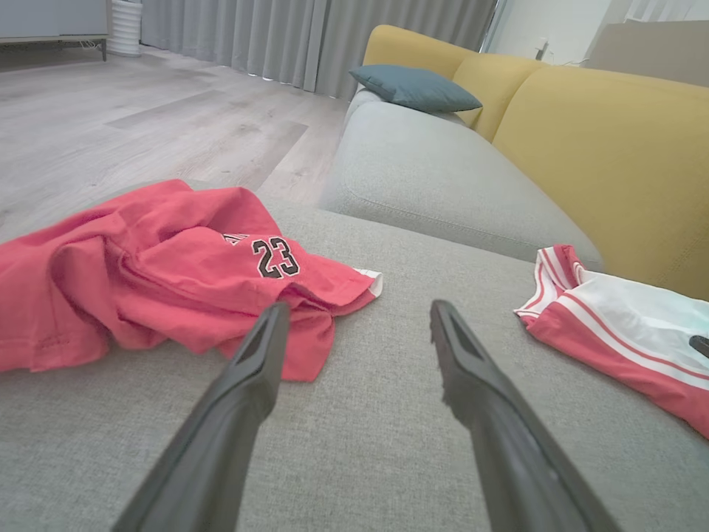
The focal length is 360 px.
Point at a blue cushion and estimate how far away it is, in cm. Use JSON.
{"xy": [412, 88], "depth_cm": 154.9}
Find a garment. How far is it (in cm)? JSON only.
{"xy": [128, 295], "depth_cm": 19.1}
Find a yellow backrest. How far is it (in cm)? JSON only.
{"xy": [659, 148], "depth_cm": 68.4}
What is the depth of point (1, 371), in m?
0.171
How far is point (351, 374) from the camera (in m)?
0.237
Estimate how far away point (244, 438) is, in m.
0.073
